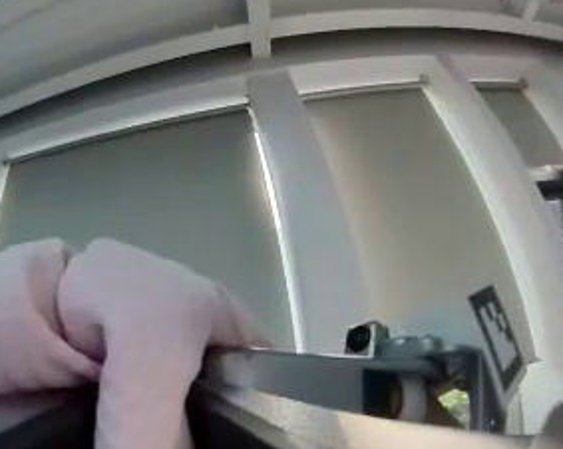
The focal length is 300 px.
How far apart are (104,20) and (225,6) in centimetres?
64.3

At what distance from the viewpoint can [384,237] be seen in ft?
4.281

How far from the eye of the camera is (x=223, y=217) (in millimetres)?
1294

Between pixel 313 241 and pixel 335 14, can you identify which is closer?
pixel 313 241

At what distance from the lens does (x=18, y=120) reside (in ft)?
4.304

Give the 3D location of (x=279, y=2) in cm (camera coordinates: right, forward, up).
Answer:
(7.6, 143.1, 112.8)

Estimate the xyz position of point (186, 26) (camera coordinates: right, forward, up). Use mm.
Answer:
(-424, 1419, 1076)

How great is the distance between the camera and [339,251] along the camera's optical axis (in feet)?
3.569

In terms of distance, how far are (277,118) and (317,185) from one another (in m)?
0.383

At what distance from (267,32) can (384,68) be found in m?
0.653

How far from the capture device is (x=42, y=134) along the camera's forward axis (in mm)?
1318

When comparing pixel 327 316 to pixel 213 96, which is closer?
pixel 327 316

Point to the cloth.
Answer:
[118,334]

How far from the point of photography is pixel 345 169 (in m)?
1.442

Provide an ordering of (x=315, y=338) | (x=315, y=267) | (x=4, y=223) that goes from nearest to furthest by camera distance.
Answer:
(x=315, y=338) < (x=315, y=267) < (x=4, y=223)

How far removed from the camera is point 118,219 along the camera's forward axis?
1246 mm

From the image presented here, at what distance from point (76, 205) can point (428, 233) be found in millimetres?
1626

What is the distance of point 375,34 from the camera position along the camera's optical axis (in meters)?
1.653
